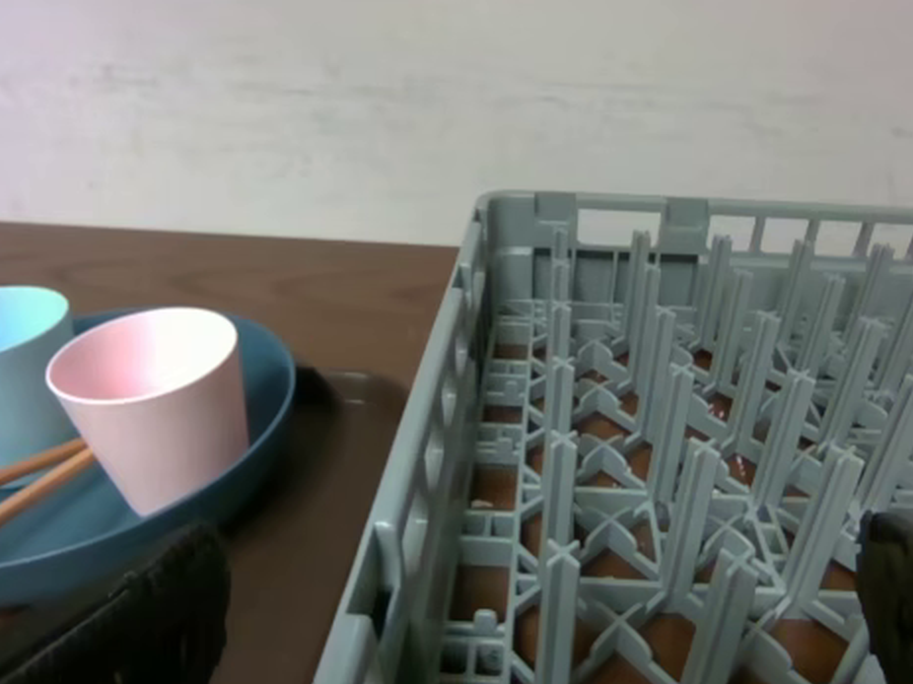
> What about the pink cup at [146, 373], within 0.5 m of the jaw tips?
Yep
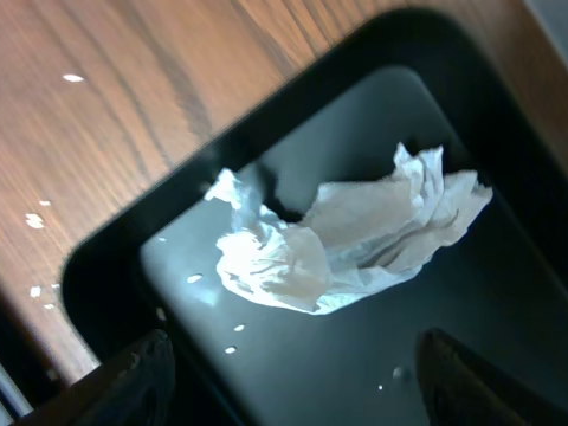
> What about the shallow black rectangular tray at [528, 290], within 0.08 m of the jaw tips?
Nope
